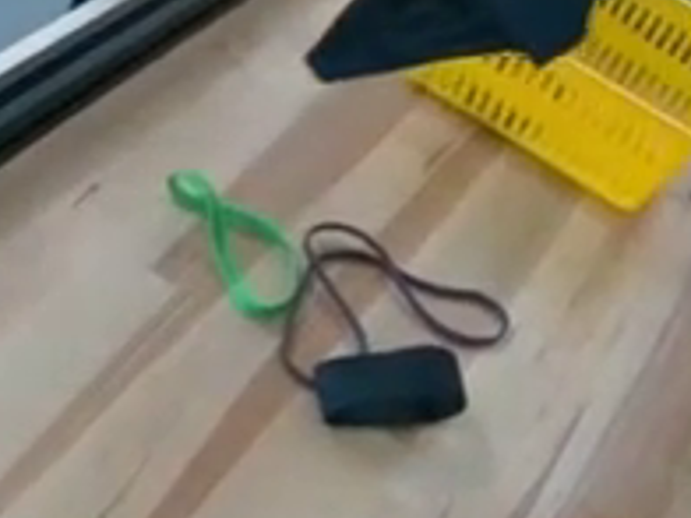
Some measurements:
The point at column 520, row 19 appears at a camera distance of 292 mm.
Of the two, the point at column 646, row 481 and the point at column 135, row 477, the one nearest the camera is the point at column 135, row 477.
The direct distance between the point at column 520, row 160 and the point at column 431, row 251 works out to 92 mm.
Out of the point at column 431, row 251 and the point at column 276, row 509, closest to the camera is the point at column 276, row 509.
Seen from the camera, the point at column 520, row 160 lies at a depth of 540 mm.
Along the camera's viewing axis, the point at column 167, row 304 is 405 mm out.
